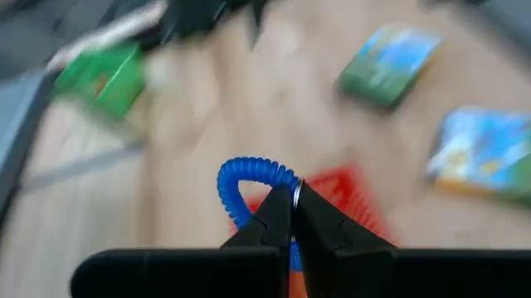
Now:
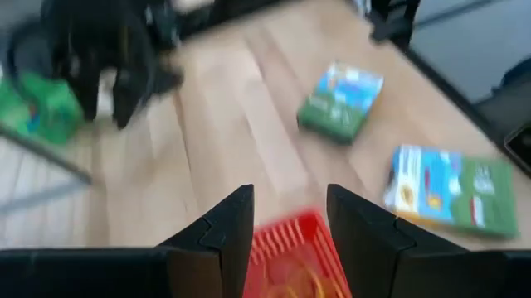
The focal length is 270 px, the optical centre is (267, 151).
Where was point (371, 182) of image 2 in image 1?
[415, 146]
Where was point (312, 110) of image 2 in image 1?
[353, 75]
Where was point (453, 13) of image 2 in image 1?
out of view
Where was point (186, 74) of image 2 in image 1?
[230, 47]
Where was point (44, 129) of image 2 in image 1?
[107, 97]
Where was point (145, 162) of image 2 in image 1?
[191, 127]
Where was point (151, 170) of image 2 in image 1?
[196, 134]
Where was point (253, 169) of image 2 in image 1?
[291, 133]
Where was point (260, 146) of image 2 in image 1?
[299, 112]
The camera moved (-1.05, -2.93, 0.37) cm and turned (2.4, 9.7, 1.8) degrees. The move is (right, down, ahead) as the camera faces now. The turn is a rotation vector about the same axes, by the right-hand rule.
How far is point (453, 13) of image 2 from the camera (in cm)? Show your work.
Same point in image 1: out of view, so can't triangulate
Depth by eye ≈ 163.8 cm
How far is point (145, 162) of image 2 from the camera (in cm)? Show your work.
Same point in image 1: (191, 127)
Lens distortion: small
With the camera's turn undone = (191, 127) rotated by (-2.4, -9.7, -1.8) degrees = (138, 140)
Shift in y = 140 − 162 = -22 px
Pixels from centre = 140 − 151 = -11 px
Depth = (focal length × move down − pixels from centre × move ahead) / shift = (270 × (-2.93) − (-11) × 0.37) / (-22) = (-791.1 − (-4.07)) / (-22) = -787.03 / (-22) = 35.8 cm
